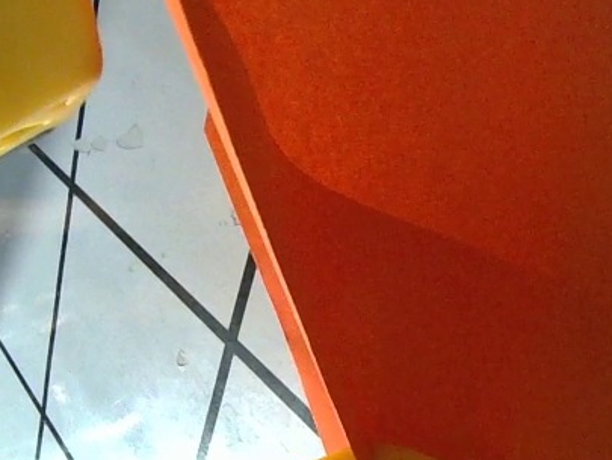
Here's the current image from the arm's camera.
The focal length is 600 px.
> the camera and point (330,162) more than 0.28 m apart? Return a boolean.
false
> Compare point (21,206) with point (475,329): which one is closer to the camera?
point (475,329)
> Camera distance of point (387,205)?
0.106 m
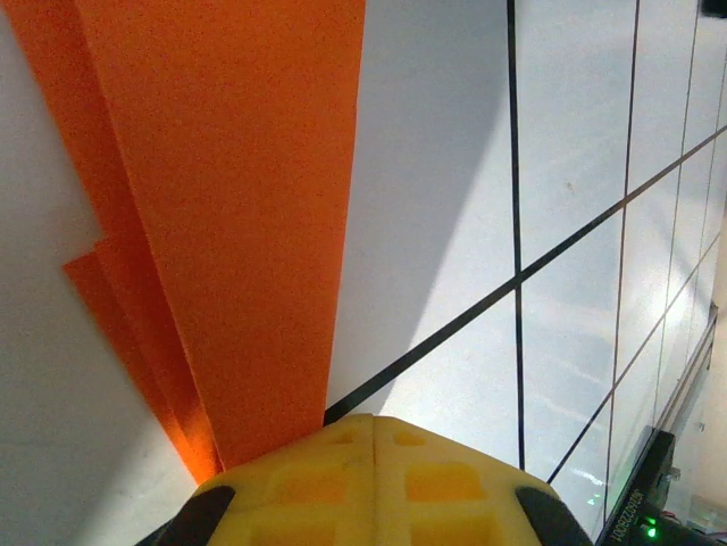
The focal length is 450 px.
> the camera and point (261,247) more than 0.099 m apart? Return a boolean.
false
> Compare point (244,296) with point (554,413): which one is closer to the camera?
point (244,296)
> Camera distance of point (586,505)?
0.237 m
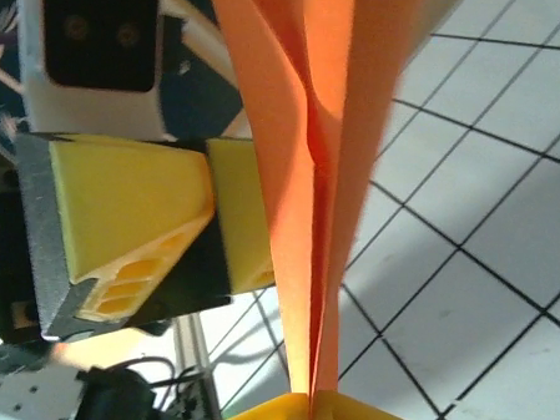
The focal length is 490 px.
> the camera and point (479,377) more than 0.2 m apart? Return a boolean.
true
> Compare point (341,299) with point (327,206): which one is closer to the camera?
point (327,206)
> Camera distance of point (415,155)?
0.527 m
